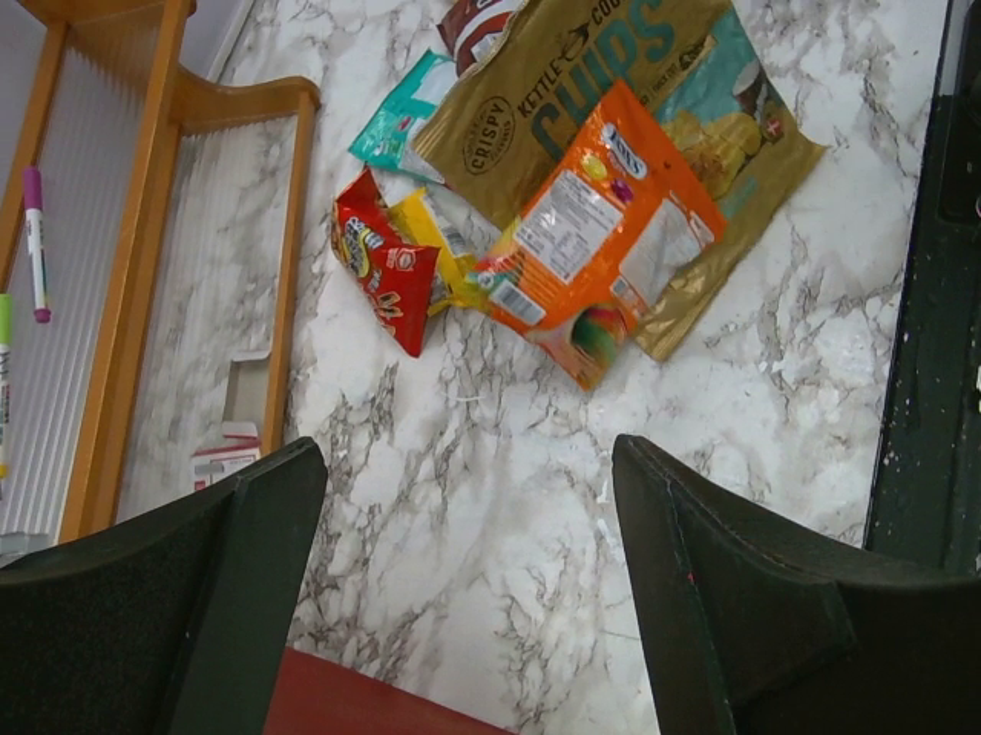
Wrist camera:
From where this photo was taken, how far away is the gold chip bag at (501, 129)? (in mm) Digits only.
354

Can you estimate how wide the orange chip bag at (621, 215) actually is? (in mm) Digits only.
160

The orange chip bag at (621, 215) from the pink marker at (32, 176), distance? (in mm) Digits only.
463

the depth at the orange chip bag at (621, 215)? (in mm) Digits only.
393

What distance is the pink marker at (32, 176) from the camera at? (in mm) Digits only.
475

